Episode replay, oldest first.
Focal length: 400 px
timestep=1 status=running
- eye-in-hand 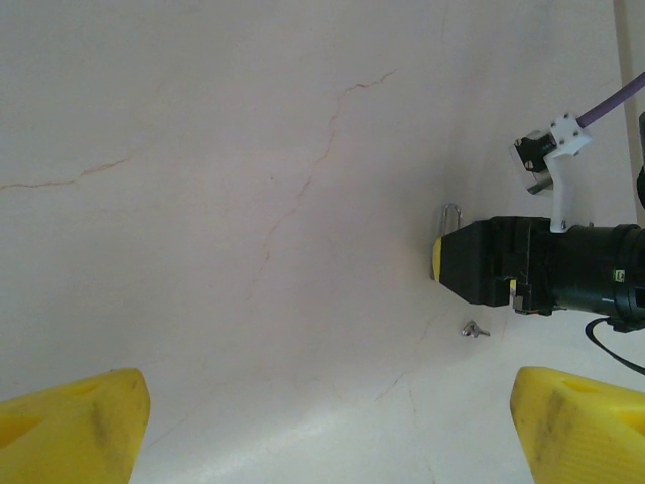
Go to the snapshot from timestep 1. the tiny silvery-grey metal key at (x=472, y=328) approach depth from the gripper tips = 24 centimetres.
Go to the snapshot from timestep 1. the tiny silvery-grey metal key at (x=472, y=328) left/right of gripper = Right.
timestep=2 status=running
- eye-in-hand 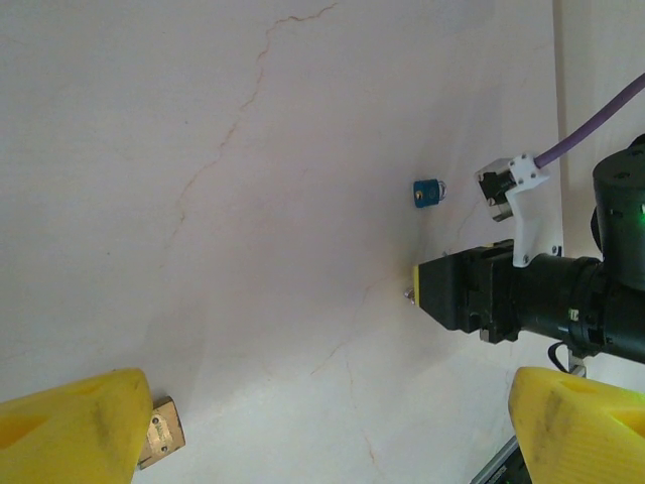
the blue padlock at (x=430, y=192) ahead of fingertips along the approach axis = 28 centimetres.
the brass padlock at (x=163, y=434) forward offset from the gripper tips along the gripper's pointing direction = 8 centimetres.
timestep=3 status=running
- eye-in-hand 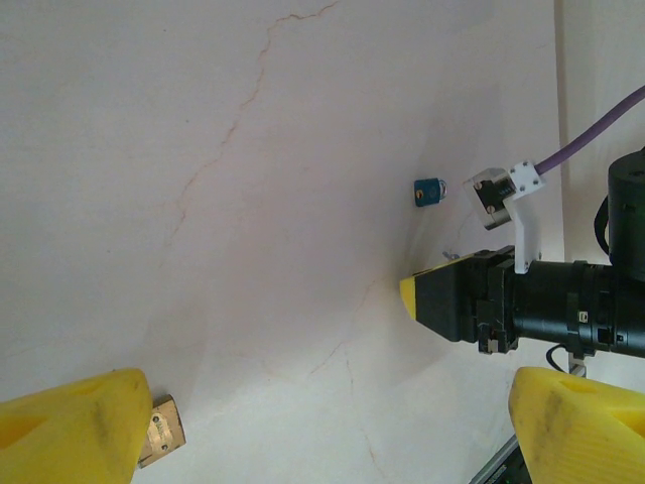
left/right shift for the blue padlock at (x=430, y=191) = 9 centimetres right.
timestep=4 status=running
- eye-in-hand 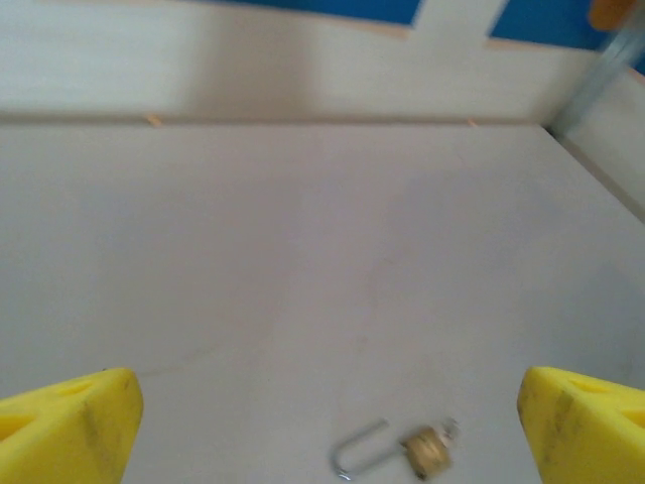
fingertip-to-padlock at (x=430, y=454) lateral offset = 7 centimetres right.
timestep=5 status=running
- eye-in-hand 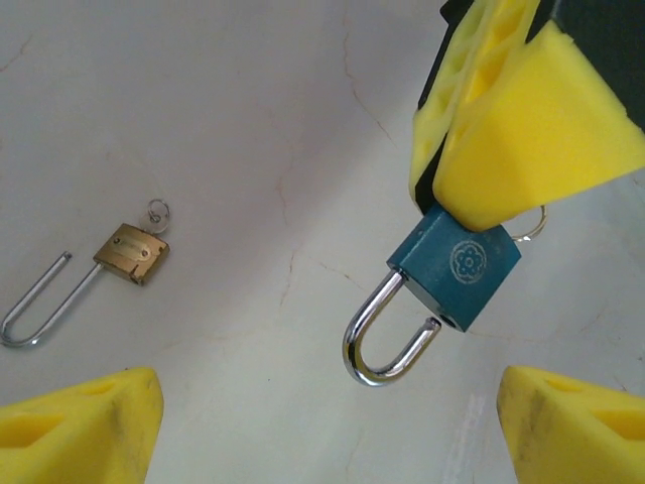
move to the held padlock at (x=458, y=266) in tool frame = 3 centimetres right / 3 centimetres up / 1 centimetre forward.
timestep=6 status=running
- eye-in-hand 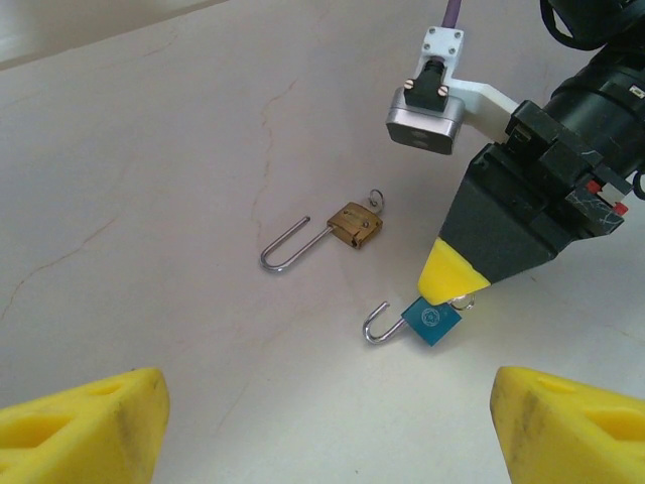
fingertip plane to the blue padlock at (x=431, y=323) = 11 centimetres.
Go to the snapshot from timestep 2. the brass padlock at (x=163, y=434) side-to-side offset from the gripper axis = 9 centimetres left.
